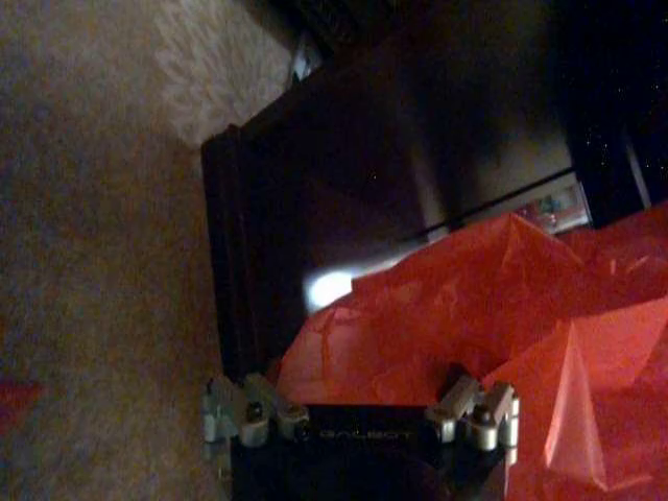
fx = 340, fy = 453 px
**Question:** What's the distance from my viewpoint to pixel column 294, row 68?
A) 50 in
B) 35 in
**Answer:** B) 35 in

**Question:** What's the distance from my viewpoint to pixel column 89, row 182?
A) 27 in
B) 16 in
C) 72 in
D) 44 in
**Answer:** B) 16 in

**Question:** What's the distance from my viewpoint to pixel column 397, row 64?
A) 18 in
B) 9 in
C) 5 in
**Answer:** A) 18 in

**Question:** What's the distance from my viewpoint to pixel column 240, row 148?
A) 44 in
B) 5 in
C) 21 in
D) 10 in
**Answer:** C) 21 in

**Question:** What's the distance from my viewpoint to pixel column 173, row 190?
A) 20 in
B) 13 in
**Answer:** A) 20 in

